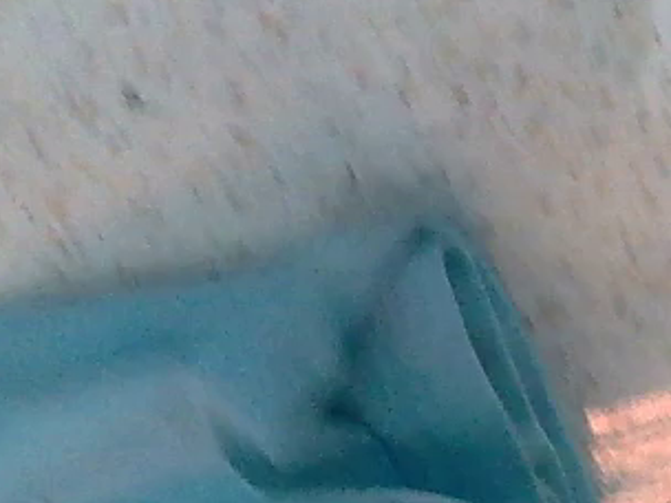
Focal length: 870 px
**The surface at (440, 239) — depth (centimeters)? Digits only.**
15.3

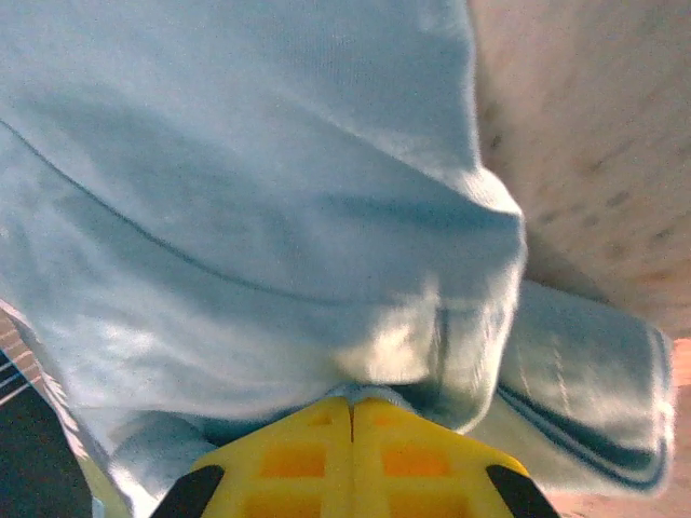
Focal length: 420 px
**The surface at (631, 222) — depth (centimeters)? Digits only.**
6.2

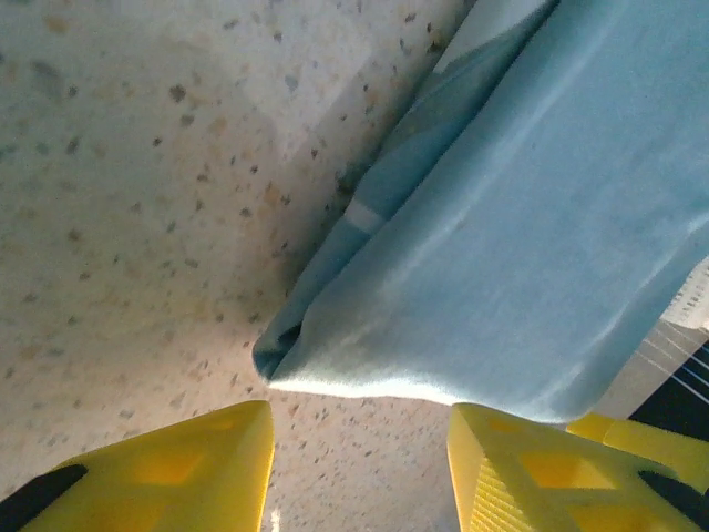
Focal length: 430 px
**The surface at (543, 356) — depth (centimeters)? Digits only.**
16.1

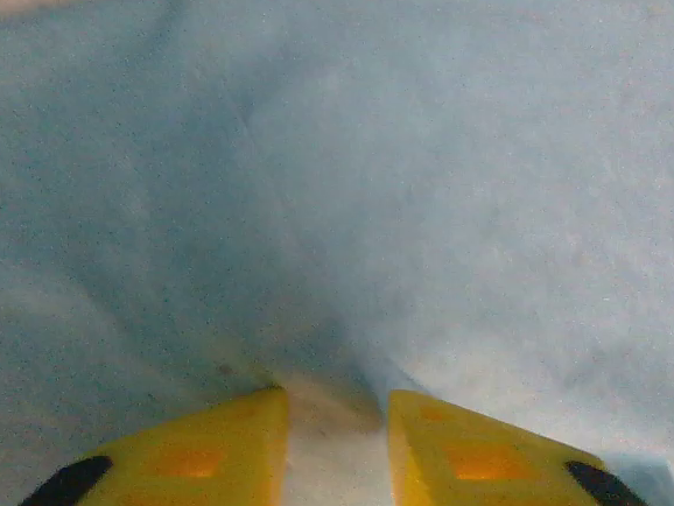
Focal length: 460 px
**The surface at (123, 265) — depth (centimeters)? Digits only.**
8.0

